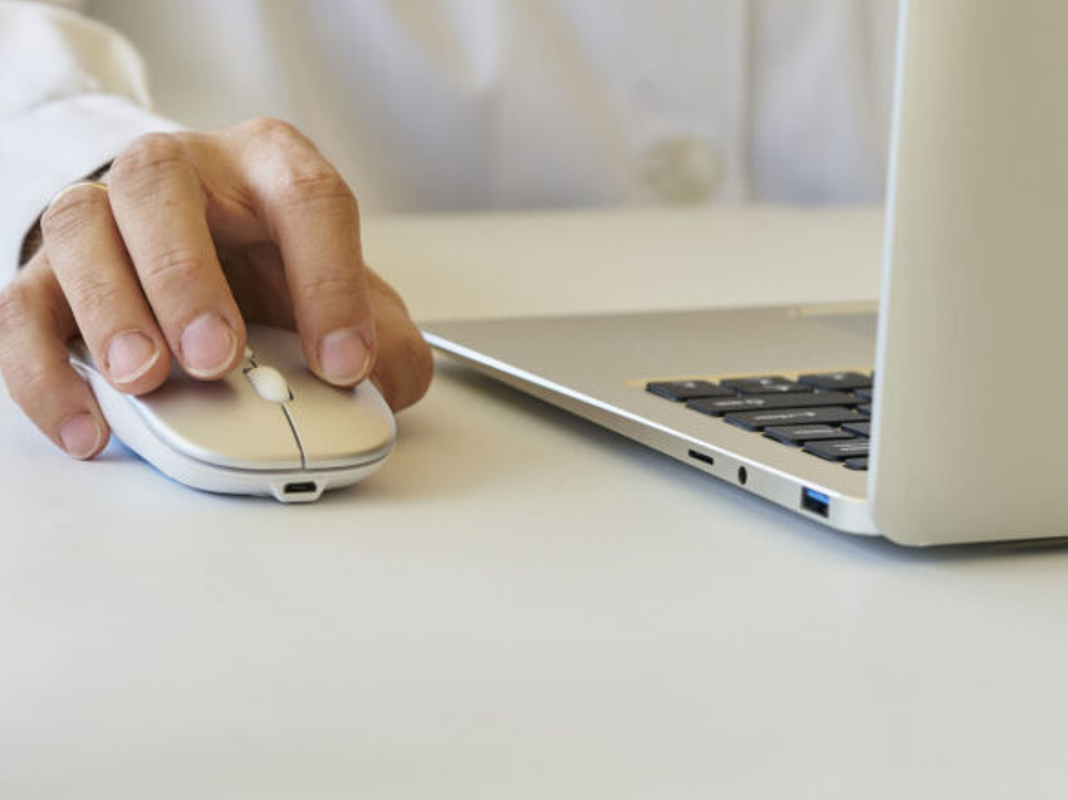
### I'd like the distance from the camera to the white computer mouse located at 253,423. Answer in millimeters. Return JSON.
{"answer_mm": 618}

